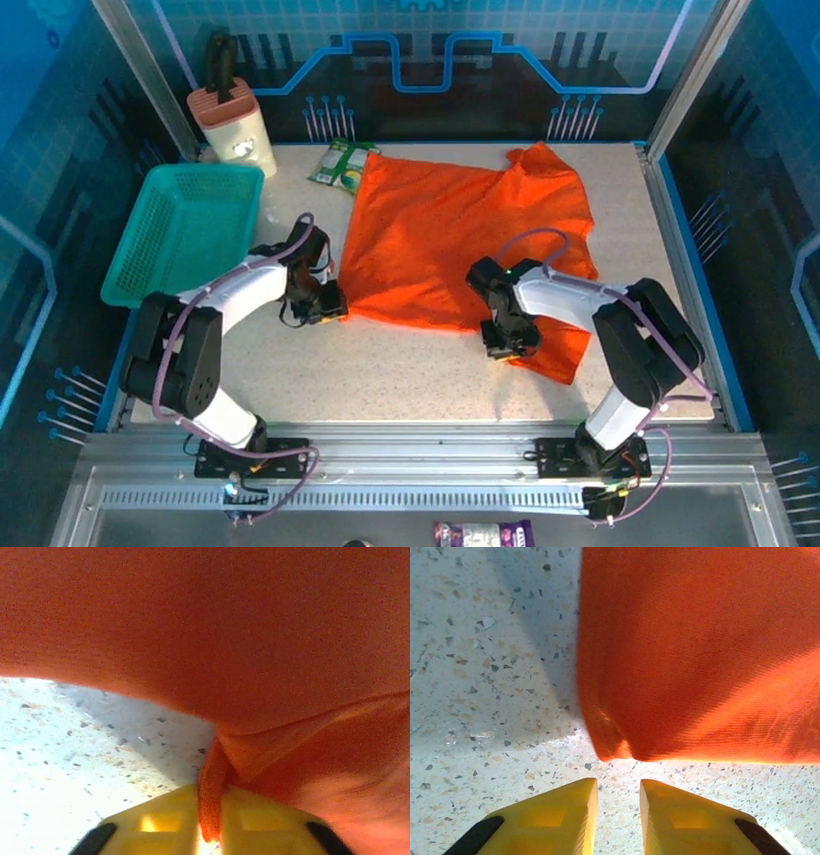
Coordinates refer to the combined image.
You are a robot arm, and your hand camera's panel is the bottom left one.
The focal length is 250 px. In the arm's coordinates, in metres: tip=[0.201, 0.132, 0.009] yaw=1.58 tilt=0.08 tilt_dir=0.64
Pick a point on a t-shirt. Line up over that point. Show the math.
T-shirt: at (211, 631)
Where the gripper would land: (209, 796)
Error right in the image ~ 0.002 m
Error up in the image ~ 0.061 m
Image right, in the arm's axes = (cos(yaw), sin(yaw)) = (cos(1.58), sin(1.58)) = (-0.009, 1.000)
Image up, in the arm's axes = (-sin(yaw), cos(yaw)) = (-1.000, -0.009)
Move = error right * image right + error up * image up = 0.002 * (-0.009, 1.000) + 0.061 * (-1.000, -0.009) = (-0.061, 0.001) m
Target = tip + move = (0.201, 0.132) + (-0.061, 0.001) = (0.140, 0.133) m
Distance to move = sqrt((-0.061)**2 + 0.001**2) = 0.061 m
Lined up before the move (within 0.02 m)? 0.061 >= 0.02, so no
